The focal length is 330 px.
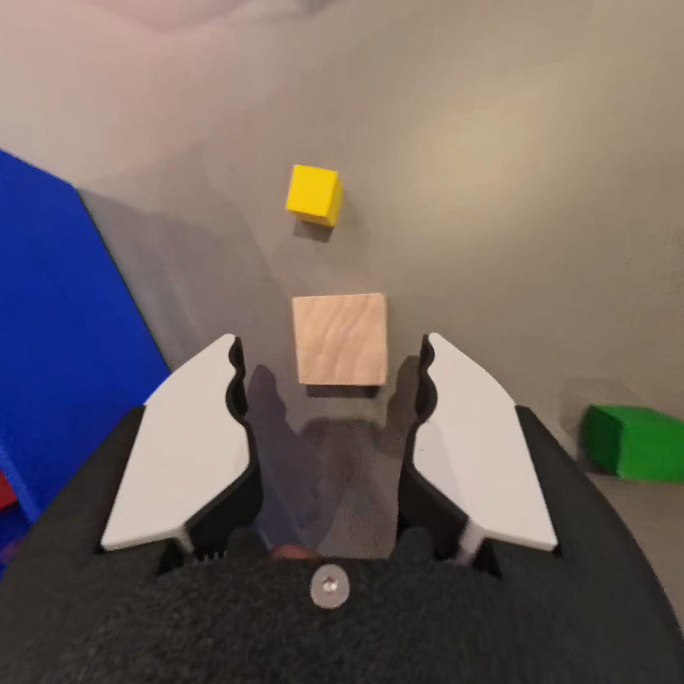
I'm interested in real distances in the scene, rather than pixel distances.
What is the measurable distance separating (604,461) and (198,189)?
247mm

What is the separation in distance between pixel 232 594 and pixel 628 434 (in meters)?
0.164

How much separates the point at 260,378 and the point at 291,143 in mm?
128

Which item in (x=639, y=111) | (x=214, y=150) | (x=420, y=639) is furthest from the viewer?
(x=214, y=150)

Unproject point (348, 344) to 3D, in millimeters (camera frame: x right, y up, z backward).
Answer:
(2, -2, -141)

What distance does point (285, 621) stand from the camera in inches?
1.70

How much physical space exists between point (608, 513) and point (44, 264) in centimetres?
21.6

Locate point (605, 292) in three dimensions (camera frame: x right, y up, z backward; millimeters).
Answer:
(123, 22, -157)

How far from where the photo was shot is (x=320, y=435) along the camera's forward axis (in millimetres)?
188

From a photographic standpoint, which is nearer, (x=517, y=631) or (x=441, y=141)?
(x=517, y=631)

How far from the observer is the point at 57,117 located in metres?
0.197

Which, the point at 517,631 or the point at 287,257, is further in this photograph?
the point at 287,257

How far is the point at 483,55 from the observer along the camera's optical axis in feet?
0.518

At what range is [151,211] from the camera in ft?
0.632

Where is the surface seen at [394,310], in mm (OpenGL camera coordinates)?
(27, 16, -175)

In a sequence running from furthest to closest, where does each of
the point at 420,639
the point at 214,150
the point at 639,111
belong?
the point at 214,150 > the point at 639,111 > the point at 420,639

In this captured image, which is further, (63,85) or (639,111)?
(63,85)

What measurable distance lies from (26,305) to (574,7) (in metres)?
0.260

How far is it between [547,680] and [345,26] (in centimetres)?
23.3

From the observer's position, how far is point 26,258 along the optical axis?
14.0 centimetres

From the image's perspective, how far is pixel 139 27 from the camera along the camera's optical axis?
0.184m

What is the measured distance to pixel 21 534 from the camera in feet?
0.762

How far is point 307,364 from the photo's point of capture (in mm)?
145
